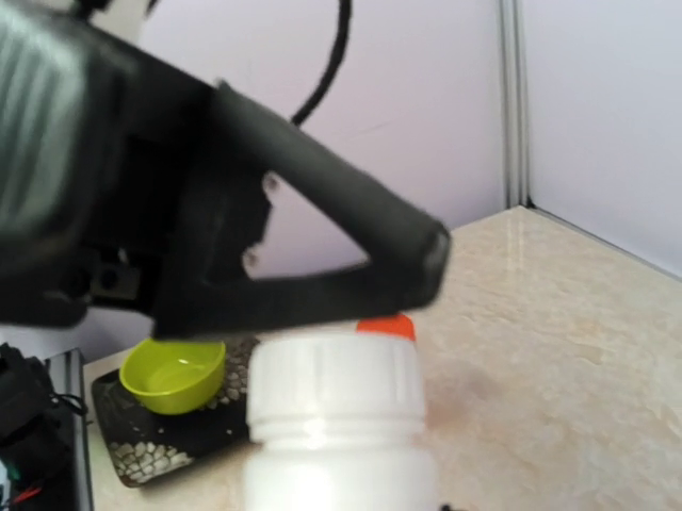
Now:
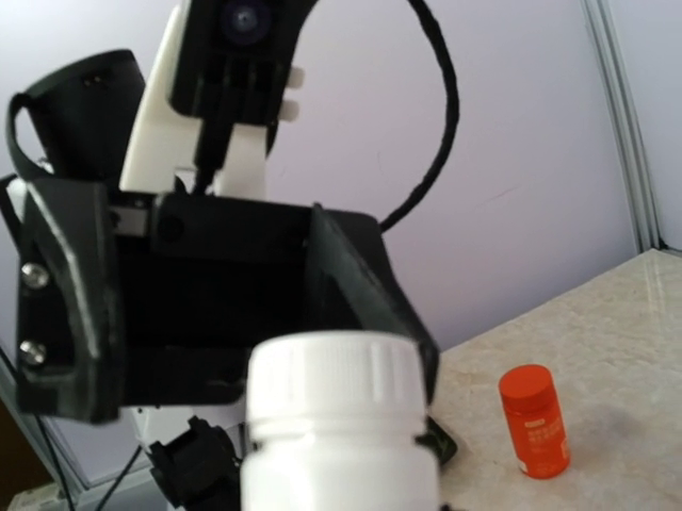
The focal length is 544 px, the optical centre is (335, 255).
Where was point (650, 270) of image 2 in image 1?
[516, 227]
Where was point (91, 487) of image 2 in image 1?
out of view
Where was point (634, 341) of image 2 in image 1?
[496, 297]
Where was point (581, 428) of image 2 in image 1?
[436, 384]
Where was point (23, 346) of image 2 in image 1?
moved
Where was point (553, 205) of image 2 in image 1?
[426, 147]
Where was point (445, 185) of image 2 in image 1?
[316, 109]
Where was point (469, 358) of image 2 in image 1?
hidden
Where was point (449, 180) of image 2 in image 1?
[321, 104]
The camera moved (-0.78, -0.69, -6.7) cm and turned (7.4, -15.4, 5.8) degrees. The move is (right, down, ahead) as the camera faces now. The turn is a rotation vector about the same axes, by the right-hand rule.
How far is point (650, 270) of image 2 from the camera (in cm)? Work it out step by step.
Same point in image 1: (516, 227)
Lens distortion: too large to triangulate
Depth by eye ≈ 77.1 cm
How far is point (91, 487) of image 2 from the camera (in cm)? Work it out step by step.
Same point in image 1: out of view, so can't triangulate
Depth by eye ≈ 75.8 cm
